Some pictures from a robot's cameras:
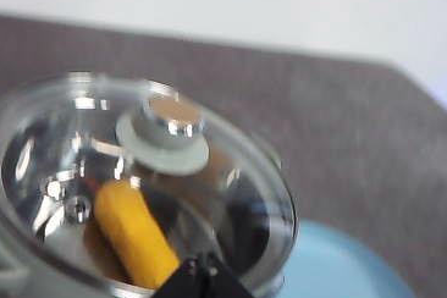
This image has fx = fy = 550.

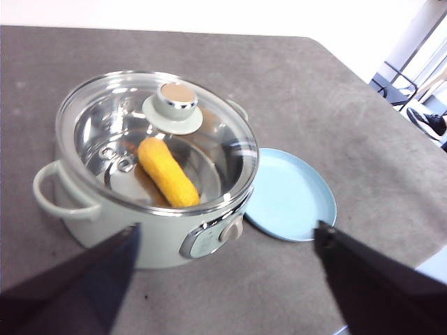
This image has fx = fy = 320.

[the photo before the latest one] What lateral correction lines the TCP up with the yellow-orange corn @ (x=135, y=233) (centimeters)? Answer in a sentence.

Relative to the jaws, the side-to-side position of the yellow-orange corn @ (x=135, y=233) is 5 cm to the left.

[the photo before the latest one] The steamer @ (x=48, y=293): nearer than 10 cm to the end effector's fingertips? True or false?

false

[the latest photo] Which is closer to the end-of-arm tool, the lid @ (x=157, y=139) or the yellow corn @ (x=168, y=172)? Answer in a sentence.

Between the lid @ (x=157, y=139) and the yellow corn @ (x=168, y=172), my fingertips are closest to the yellow corn.

